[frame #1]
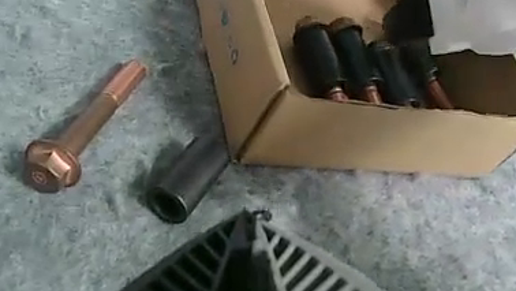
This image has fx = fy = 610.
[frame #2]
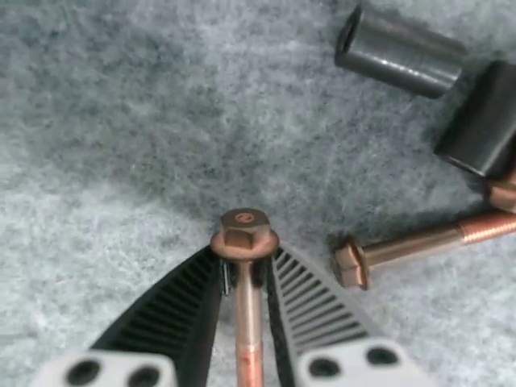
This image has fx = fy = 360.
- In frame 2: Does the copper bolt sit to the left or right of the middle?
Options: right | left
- right
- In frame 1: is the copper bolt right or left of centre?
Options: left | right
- left
